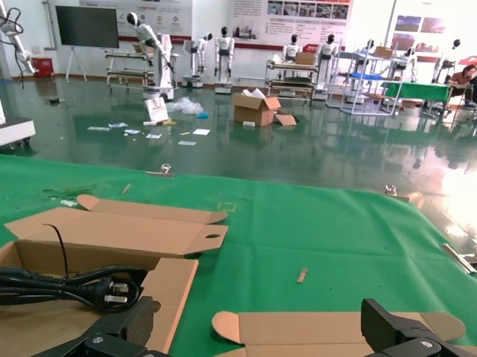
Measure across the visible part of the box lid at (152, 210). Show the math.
True size ≈ 29.4 cm
Edge pixels: (78, 201), (223, 220)
Size in pixels = √((223 − 78)² + (220 − 201)²) = 146 px
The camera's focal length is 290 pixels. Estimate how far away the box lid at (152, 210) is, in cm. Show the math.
Depth = focal length × true size / size in pixels = 290 × 29.4 / 146 = 58.4 cm
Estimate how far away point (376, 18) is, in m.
5.05
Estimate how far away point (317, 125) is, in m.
4.31
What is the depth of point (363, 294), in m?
0.42
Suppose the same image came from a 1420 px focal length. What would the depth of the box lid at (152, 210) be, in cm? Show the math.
Depth = focal length × true size / size in pixels = 1420 × 29.4 / 146 = 285.9 cm
